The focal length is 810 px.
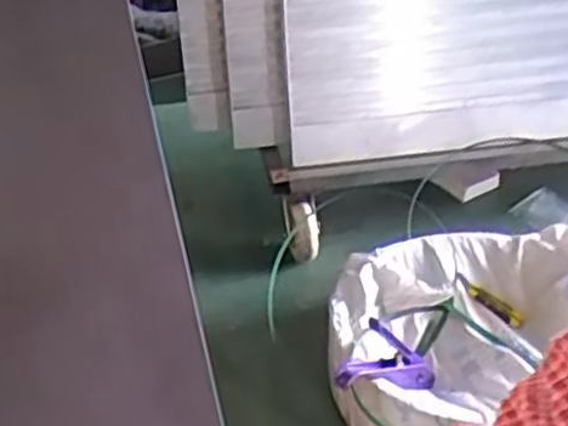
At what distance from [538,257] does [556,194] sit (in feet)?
1.285

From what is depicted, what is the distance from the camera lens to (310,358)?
1.612 metres

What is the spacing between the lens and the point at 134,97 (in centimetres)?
190.5

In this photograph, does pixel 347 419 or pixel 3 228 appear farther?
pixel 3 228

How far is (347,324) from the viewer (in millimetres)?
1531

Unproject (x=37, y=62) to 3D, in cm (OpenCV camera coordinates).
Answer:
(-48.2, -29.4, 156.0)

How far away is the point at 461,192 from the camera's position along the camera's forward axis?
1987 mm

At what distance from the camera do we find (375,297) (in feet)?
5.185

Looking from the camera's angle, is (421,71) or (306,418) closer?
(306,418)

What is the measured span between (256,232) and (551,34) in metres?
0.843

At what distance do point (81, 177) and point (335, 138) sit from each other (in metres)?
0.586

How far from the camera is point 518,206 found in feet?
6.749

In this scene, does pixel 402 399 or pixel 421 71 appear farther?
pixel 421 71

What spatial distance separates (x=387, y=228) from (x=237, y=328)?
0.502m

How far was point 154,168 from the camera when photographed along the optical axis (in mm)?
1990

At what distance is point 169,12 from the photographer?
2802 millimetres

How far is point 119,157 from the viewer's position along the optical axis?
1900 millimetres

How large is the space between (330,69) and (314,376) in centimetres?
66.1

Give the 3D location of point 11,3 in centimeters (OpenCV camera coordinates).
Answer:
(-47.4, -36.6, 139.1)

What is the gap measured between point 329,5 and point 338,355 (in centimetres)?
75.1

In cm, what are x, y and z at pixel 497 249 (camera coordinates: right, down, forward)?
(44.3, 7.6, 170.9)
